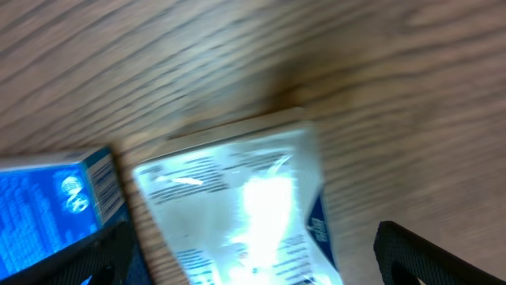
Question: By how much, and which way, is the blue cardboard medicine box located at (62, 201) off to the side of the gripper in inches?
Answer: 3.7 inches left

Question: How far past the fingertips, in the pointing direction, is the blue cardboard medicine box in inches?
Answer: 1.2 inches

